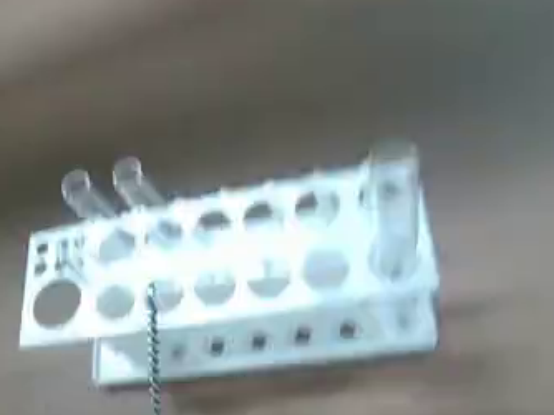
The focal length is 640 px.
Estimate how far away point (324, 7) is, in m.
0.511
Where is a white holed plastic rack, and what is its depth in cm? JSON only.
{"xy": [311, 268], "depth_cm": 32.3}
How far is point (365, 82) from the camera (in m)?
0.468
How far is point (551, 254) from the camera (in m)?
0.375
